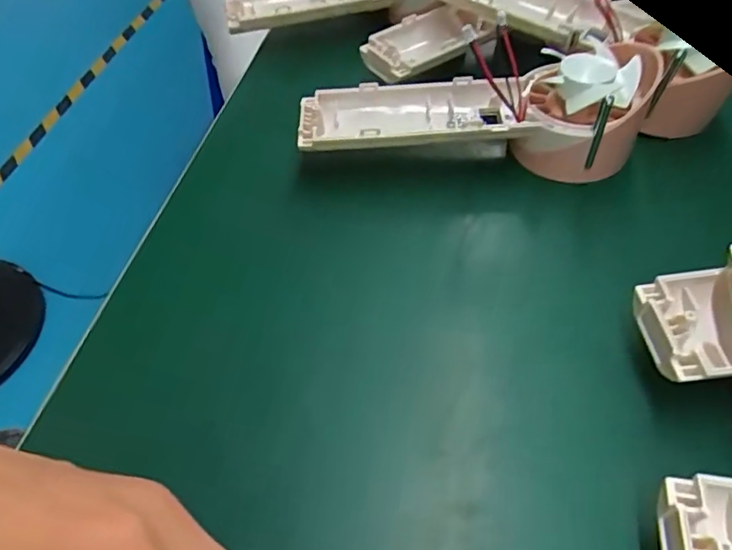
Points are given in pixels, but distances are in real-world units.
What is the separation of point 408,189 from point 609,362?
14.1cm

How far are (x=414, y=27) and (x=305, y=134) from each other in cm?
12.8

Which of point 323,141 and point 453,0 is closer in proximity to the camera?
point 323,141

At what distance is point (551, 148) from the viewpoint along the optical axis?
0.28 m

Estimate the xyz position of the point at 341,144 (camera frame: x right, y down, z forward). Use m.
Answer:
(-0.012, -0.066, 0.282)

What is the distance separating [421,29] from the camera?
0.36 metres

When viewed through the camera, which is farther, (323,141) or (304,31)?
(304,31)

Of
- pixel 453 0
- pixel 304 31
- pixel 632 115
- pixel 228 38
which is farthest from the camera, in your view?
pixel 228 38

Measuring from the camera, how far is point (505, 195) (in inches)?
11.96

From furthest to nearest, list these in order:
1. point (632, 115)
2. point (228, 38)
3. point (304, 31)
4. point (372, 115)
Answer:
1. point (228, 38)
2. point (304, 31)
3. point (372, 115)
4. point (632, 115)

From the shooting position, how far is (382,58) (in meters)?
0.33

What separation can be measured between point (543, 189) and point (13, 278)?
124.7 cm

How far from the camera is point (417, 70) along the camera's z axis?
328mm

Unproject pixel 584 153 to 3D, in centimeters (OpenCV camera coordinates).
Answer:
(10.7, -5.9, 27.5)

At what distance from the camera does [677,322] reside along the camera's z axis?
0.20 meters

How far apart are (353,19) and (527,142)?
15.6 centimetres

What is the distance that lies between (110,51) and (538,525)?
207.9 centimetres

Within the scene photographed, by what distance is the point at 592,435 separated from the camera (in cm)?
23.3

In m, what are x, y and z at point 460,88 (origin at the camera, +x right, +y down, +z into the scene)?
(0.051, -0.101, 0.302)

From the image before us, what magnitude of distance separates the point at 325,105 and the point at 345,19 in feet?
0.35

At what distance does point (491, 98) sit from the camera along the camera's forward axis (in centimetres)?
29.8

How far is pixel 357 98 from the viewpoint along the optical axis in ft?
0.99

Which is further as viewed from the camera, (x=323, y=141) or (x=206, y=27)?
(x=206, y=27)
